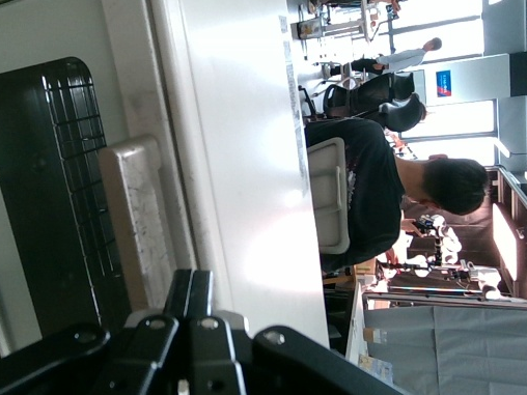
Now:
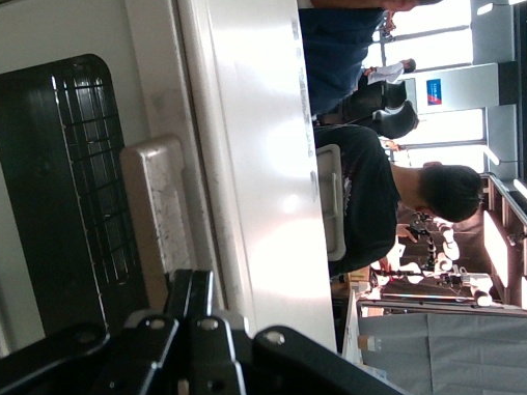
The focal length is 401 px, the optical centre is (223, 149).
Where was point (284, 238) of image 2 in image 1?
[268, 233]
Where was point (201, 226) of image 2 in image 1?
[178, 222]
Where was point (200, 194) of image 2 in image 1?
[177, 191]
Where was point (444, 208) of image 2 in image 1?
[448, 202]
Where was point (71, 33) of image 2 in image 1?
[54, 37]
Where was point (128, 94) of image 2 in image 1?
[108, 96]
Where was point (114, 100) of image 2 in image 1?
[96, 100]
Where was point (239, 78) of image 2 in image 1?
[217, 78]
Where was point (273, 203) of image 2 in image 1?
[255, 199]
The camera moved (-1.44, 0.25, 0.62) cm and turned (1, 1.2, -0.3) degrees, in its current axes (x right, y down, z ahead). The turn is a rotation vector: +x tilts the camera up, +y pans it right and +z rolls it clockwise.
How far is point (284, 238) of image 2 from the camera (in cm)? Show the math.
In image 1: (268, 233)
Lens distortion: small
With the camera's turn undone = (268, 233) rotated by (-1, -1.2, 0.3) degrees = (259, 240)
Parallax in x = 259 − 284 = -25 px
Pixels from centre = 259 − 223 = 36 px
Depth = (focal length × move right − pixels from centre × move ahead) / parallax = (401 × (-1.44) − 36 × 0.62) / (-25) = (-577.44 − 22.32) / (-25) = -599.76 / (-25) = 24.0 cm
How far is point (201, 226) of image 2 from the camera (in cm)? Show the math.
In image 1: (178, 222)
Lens distortion: small
With the camera's turn undone = (178, 222) rotated by (-1, -1.2, 0.3) degrees = (169, 229)
Parallax in x = 169 − 201 = -32 px
Pixels from centre = 169 − 223 = -54 px
Depth = (focal length × move right − pixels from centre × move ahead) / parallax = (401 × (-1.44) − (-54) × 0.62) / (-32) = (-577.44 − (-33.48)) / (-32) = -543.96 / (-32) = 17.0 cm
